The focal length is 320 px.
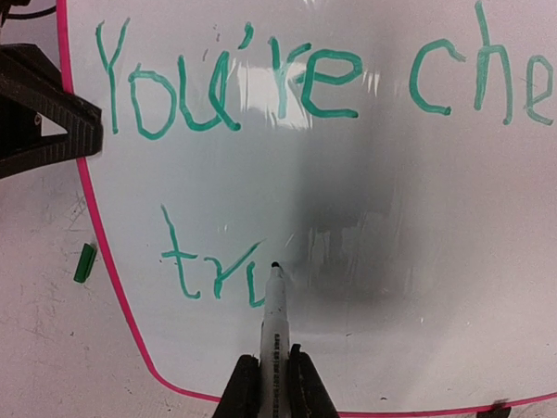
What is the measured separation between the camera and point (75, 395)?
0.730 ft

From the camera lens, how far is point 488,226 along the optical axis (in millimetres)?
114

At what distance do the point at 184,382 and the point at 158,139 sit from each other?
168mm

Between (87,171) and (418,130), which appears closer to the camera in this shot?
(418,130)

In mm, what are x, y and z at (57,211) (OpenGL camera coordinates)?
(-278, -4, -337)

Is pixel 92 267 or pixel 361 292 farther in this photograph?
pixel 92 267

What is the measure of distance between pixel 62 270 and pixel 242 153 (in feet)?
0.976

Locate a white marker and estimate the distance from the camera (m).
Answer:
(274, 336), 0.099 m

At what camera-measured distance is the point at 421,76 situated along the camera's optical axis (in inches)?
3.78

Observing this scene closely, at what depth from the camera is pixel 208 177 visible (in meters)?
0.126

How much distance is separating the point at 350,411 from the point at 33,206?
441 mm

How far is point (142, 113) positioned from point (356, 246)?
104mm

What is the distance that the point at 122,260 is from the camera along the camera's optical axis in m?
0.155

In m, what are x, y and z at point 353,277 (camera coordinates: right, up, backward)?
(0.033, -0.030, -0.135)

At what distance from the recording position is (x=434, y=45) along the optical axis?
9.1 cm

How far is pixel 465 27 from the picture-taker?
0.085 m

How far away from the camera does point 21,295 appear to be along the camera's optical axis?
0.922ft
